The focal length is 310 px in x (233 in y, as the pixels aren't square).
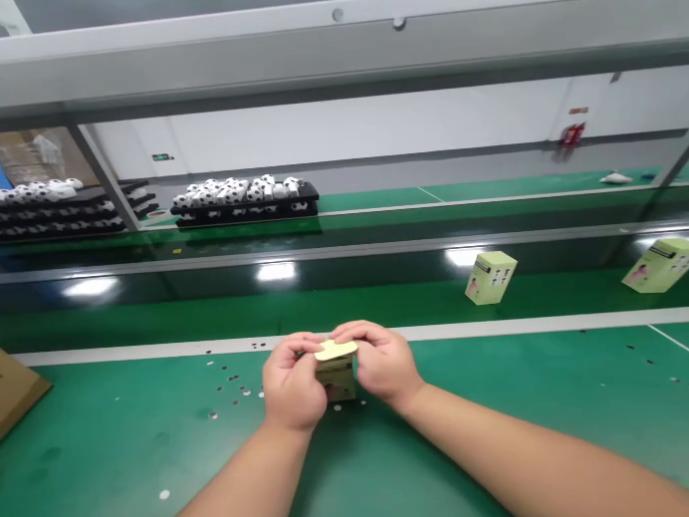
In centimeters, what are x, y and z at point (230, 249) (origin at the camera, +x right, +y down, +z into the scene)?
(-48.2, -5.3, 127.4)

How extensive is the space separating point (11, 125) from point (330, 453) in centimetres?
124.6

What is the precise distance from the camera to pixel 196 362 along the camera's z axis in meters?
0.467

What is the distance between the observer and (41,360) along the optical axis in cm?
47.2

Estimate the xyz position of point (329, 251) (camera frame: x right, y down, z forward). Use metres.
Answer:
(-0.053, -0.030, 1.024)

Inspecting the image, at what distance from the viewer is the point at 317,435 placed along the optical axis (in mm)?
347

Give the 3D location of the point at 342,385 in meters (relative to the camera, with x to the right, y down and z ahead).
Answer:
(-0.004, 0.212, 0.370)

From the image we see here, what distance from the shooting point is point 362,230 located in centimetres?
129.8

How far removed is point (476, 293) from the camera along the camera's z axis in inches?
23.99

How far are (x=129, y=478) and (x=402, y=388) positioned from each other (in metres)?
0.345

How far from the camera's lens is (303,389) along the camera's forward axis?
289 millimetres

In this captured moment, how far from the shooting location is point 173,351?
1.603 feet

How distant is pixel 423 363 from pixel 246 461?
1.017 feet

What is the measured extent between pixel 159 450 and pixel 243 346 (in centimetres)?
21.4

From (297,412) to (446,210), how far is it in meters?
1.224

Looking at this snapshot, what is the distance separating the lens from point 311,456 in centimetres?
32.1

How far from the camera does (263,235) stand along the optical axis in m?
1.255
